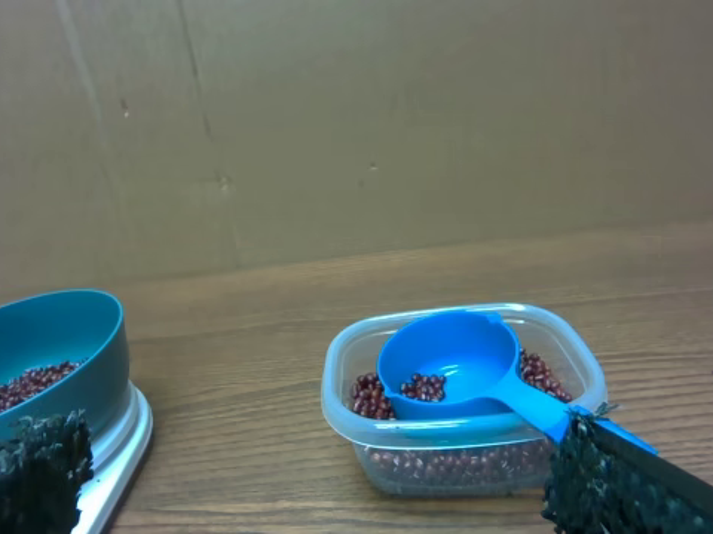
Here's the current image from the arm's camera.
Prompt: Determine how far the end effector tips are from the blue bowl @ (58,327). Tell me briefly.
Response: About 38.2 centimetres straight-line.

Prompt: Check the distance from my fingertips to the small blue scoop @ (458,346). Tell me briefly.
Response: 26.1 centimetres away.

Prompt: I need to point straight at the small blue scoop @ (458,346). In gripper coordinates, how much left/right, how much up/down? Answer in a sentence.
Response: Go 9.0 centimetres to the right and 12.1 centimetres down.

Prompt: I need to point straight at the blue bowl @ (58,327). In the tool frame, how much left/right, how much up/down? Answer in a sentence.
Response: The sideways and vertical offset from the gripper's axis to the blue bowl @ (58,327) is 22.8 centimetres to the left and 14.4 centimetres down.

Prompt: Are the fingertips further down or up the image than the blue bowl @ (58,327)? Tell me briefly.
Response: In the image, the fingertips appear further down.

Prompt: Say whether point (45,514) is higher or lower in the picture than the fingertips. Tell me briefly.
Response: In the picture, point (45,514) appears lower than the fingertips.

